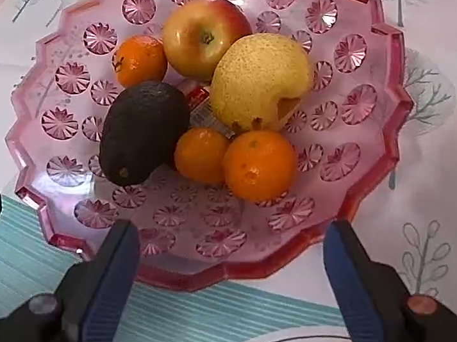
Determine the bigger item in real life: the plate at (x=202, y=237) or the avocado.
the plate
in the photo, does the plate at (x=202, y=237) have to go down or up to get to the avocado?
up
